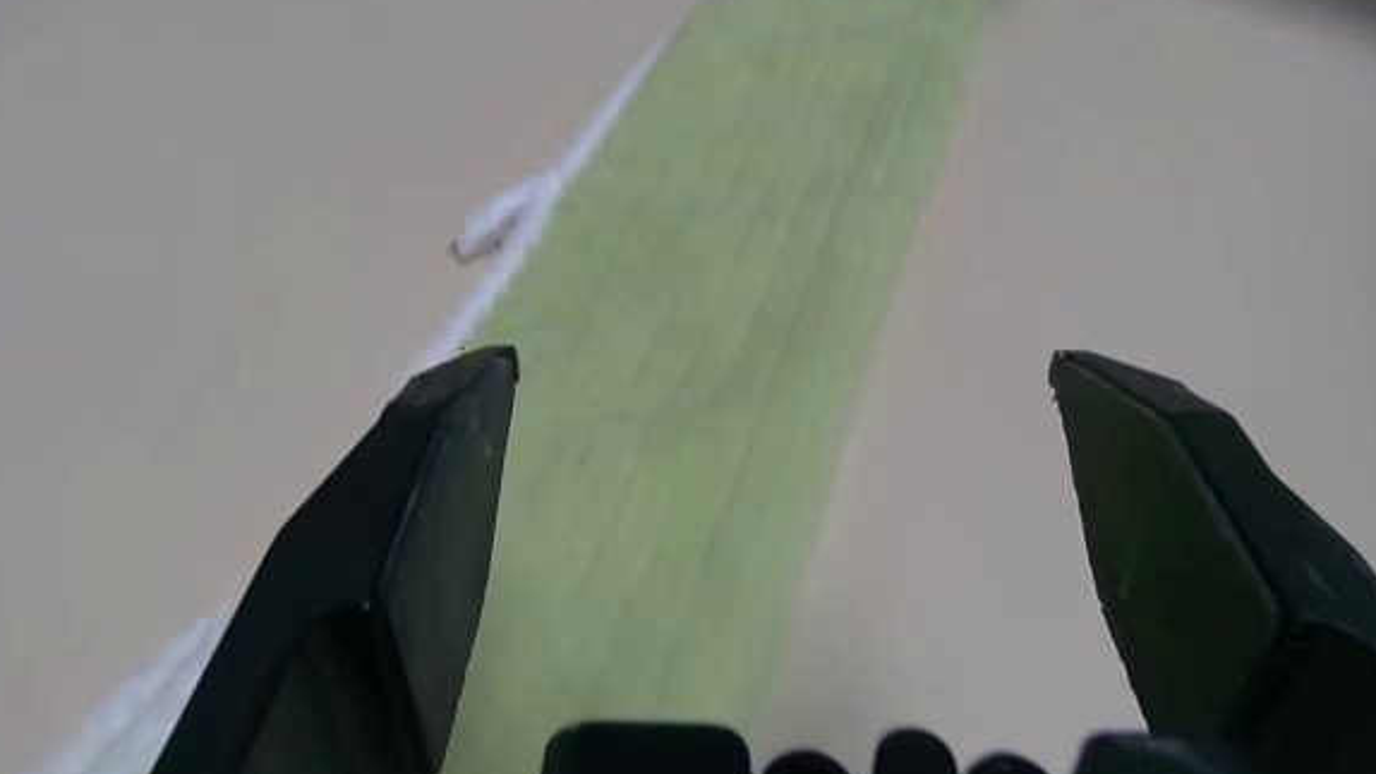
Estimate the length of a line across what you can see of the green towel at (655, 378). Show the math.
Physical size ≈ 11.0 cm
Edges: (488, 324), (839, 439)
Size in pixels = √((839 − 488)² + (439 − 324)²) = 369 px
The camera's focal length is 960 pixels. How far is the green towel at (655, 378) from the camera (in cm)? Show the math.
Depth = focal length × physical size ÷ size in pixels = 960 × 11.0 ÷ 369 = 28.6 cm
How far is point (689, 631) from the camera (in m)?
0.220
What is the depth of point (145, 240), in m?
0.317
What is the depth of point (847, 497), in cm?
25.1
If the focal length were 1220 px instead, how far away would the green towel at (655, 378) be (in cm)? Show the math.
Depth = focal length × physical size ÷ size in pixels = 1220 × 11.0 ÷ 369 = 36.4 cm
